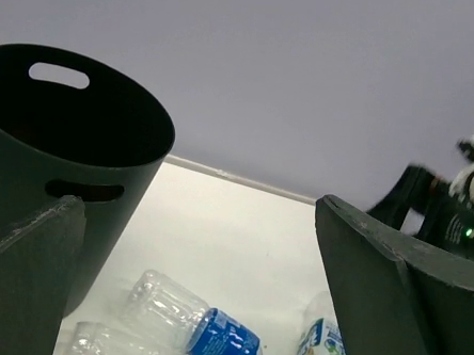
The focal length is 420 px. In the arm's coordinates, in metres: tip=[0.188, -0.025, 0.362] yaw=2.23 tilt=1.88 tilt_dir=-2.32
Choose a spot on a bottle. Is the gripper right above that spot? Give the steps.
Bottle: pixel (162, 310)
Spot straight below the gripper: below the picture
Offset right in the picture ≈ 0.095 m
Offset up in the picture ≈ 0.224 m
Picture right, in the arm's axes = (cos(yaw), sin(yaw)) = (cos(2.23), sin(2.23)) = (-0.612, 0.790)
Picture up, in the arm's axes = (-sin(yaw), cos(yaw)) = (-0.790, -0.612)
Move = offset right × picture right + offset up × picture up = 0.095 × (-0.612, 0.790) + 0.224 × (-0.790, -0.612) = (-0.235, -0.062) m
New position = tip + move = (0.188, -0.025) + (-0.235, -0.062) = (-0.047, -0.087) m
Distance to move = √((-0.235)² + (-0.062)²) = 0.243 m
Lined up (within 0.02 m)? 0.243 ≥ 0.02, so no
